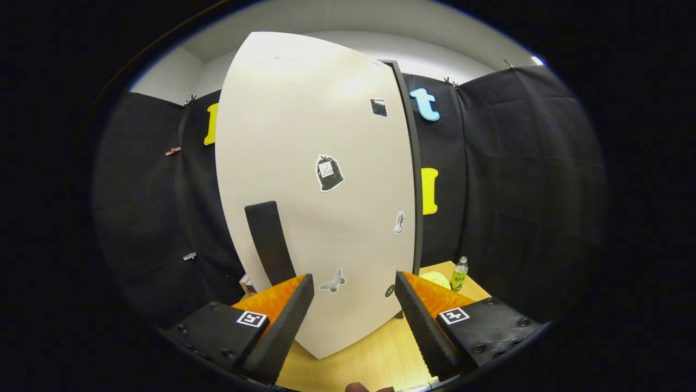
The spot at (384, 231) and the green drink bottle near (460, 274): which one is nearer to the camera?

The spot at (384, 231)

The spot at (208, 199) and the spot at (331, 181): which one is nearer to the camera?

The spot at (331, 181)

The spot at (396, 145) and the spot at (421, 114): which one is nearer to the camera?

The spot at (396, 145)

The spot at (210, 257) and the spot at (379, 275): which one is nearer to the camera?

The spot at (379, 275)

